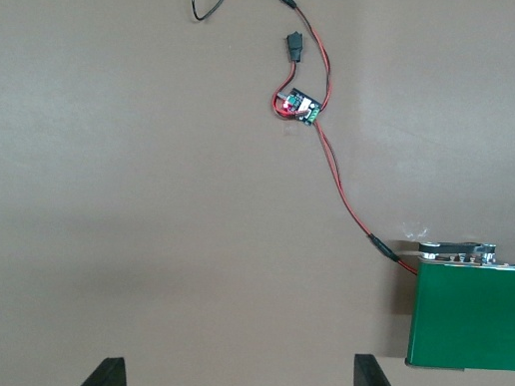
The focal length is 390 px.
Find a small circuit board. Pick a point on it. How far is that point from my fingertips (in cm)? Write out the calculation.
Where the fingertips would meet: at (242, 364), depth ≈ 16.4 cm
Small circuit board: at (297, 104), depth ≈ 55.2 cm
Ahead = object depth - fingertip depth = 55.2 - 16.4 = 38.8 cm
Right of the fingertips ≈ 5.5 cm
Down from the fingertips ≈ -22.6 cm
Total distance = √(ahead² + right² + down²) = √(38.8² + 5.5² + (-22.6)²) = 45.2 cm
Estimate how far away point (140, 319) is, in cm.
60.0
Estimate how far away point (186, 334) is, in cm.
60.5
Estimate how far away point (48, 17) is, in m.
0.540
